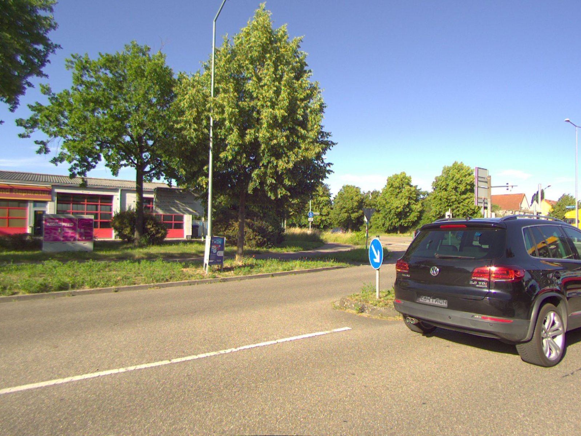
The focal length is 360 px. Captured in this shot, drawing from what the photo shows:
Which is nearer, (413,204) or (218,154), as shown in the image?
(218,154)

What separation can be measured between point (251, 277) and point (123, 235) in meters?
11.4

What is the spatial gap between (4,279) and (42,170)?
29.0 m

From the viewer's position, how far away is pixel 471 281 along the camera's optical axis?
4030 millimetres

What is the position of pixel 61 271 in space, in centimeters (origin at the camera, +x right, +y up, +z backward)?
(-629, -140, -957)

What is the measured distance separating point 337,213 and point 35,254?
67.2m

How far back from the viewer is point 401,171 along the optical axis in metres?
70.6

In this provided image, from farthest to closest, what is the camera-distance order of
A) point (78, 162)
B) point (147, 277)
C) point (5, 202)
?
point (5, 202), point (78, 162), point (147, 277)

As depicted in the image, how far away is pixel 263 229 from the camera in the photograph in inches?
868

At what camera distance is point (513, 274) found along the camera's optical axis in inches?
158

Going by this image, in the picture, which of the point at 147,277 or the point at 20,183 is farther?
the point at 20,183

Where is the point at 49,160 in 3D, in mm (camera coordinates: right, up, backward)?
(-10901, 2529, -15781)

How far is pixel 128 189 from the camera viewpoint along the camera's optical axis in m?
29.2

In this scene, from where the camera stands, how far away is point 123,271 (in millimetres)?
10080

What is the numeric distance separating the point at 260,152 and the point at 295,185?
202cm

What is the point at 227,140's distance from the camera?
1180 cm

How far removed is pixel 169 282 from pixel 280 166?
497 centimetres

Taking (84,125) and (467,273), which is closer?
(467,273)

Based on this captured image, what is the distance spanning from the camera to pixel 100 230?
28.2 meters

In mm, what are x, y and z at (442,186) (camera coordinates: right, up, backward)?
(26427, 5216, -63466)

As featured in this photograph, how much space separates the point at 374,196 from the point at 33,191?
194 ft

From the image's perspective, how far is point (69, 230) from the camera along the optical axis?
52.3ft

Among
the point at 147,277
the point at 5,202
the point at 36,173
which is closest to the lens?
the point at 147,277
